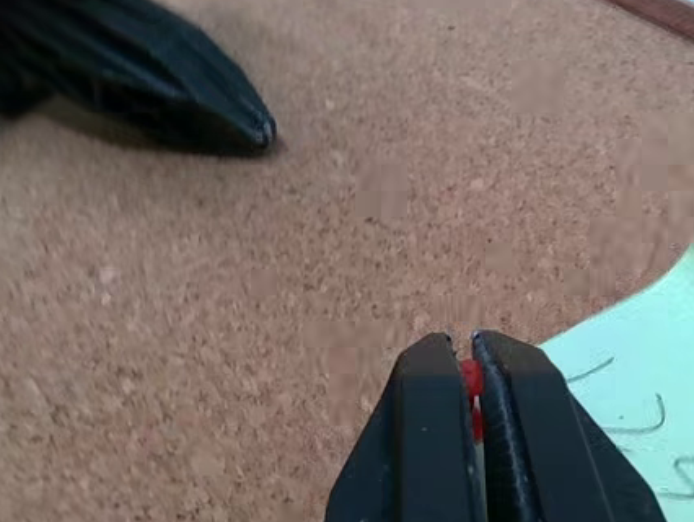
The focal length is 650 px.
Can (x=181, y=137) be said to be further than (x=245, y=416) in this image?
Yes

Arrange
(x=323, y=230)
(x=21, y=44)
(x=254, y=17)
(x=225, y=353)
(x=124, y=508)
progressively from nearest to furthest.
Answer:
1. (x=124, y=508)
2. (x=225, y=353)
3. (x=323, y=230)
4. (x=21, y=44)
5. (x=254, y=17)

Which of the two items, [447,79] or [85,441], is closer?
[85,441]

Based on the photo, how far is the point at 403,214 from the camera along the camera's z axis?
14.6 cm

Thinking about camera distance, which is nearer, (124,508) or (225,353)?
(124,508)

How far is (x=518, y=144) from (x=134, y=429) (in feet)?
0.364

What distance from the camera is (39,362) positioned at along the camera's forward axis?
0.125m

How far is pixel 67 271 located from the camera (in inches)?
5.63

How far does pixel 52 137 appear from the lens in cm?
18.3

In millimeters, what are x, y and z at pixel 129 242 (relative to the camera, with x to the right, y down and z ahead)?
(-48, -4, 148)

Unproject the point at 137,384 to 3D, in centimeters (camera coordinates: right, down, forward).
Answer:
(-3.8, 2.3, 11.9)

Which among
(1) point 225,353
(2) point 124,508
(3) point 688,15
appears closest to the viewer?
(2) point 124,508

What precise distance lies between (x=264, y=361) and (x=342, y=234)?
1.45 inches

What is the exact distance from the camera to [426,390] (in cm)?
7.8

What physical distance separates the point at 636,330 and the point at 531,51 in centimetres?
10.9

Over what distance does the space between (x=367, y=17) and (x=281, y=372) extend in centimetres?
14.6

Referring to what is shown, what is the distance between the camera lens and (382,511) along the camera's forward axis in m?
0.063

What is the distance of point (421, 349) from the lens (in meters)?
0.092

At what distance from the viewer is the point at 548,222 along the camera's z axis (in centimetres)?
14.0

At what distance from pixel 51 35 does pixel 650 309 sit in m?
0.151

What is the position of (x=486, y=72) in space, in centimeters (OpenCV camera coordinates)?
(4.1, -5.5, 18.8)

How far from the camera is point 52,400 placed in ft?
0.389

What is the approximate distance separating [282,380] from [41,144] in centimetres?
11.0
